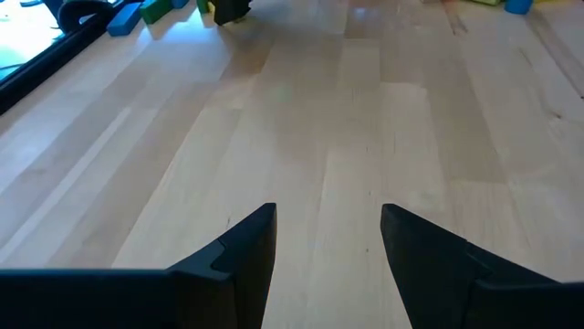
Say whether the spot at pixel (296, 216) is located less than 110 mm from the camera that shot this. -> No
distance from camera to the spot at pixel (542, 26)? Report lengths in mm. No need to be exact. -> 369 mm
For this image, determine the depth of the spot at pixel (375, 265). Report lengths in mm. No need to be exact. -> 189 mm
Tell me how far into the scene the spot at pixel (303, 51) sits, measured from the camera. Report lengths in mm. No need to be exact. -> 372 mm
